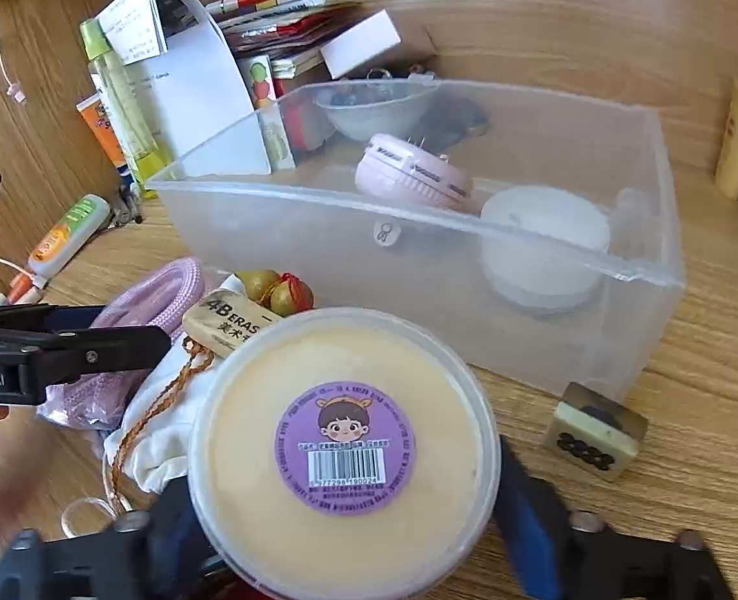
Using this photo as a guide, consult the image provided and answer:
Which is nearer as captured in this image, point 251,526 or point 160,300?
point 251,526

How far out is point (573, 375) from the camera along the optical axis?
12.8 cm

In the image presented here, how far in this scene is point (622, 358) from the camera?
0.344 feet

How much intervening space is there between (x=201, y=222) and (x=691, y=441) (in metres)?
0.26

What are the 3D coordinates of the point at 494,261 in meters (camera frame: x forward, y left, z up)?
(0.114, -0.037, 0.012)

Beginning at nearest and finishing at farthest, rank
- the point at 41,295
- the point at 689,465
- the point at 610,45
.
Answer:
the point at 689,465
the point at 610,45
the point at 41,295

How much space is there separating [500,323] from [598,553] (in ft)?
0.28

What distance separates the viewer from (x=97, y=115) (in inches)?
13.65

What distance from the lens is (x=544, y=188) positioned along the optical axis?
190 millimetres

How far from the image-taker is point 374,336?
0.09 meters

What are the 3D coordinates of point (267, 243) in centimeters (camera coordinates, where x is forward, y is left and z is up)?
(18.2, 4.7, 2.7)

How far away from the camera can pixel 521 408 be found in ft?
0.48

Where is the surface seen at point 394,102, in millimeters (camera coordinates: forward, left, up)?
(264, -19, 144)

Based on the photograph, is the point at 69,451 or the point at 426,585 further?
the point at 69,451

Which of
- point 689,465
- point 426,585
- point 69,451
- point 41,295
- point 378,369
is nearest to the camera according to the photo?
point 426,585

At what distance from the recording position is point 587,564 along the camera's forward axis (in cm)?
5.5

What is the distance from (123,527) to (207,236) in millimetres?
177

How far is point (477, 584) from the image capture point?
102mm

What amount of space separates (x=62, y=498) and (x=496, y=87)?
1.108 feet

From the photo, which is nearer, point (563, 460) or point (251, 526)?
point (251, 526)

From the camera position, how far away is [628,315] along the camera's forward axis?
0.309ft

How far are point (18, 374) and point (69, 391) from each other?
42mm

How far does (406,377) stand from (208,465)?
0.05m
